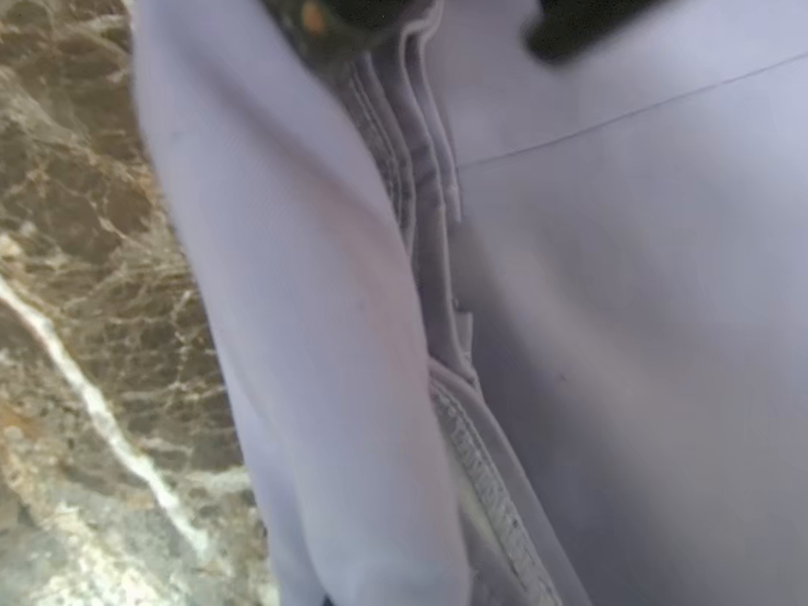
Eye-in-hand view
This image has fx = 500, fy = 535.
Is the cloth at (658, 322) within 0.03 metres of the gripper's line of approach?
no
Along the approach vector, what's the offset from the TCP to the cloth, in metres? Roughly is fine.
0.04 metres
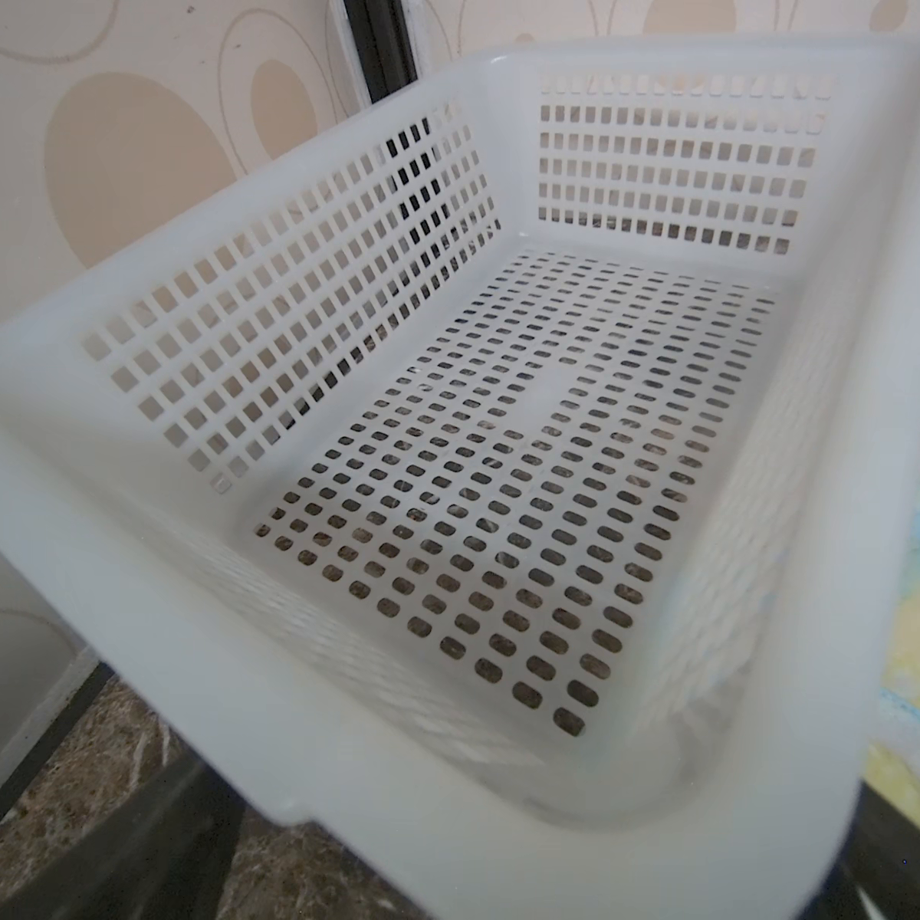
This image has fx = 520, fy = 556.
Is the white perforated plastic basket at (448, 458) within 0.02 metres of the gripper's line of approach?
no
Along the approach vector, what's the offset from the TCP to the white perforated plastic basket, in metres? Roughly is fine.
0.16 metres
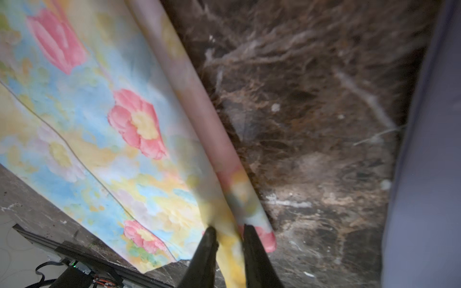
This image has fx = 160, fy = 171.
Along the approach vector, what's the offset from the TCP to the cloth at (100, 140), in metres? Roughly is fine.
0.03 metres
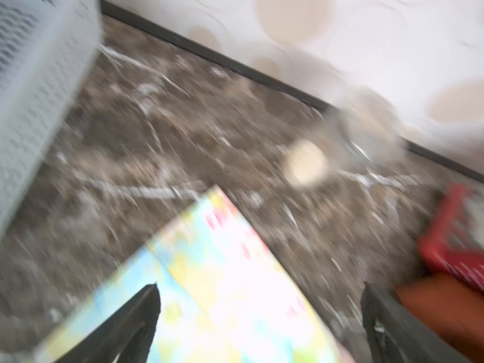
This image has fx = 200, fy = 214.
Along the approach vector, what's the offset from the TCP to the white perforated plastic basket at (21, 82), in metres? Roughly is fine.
0.11 metres
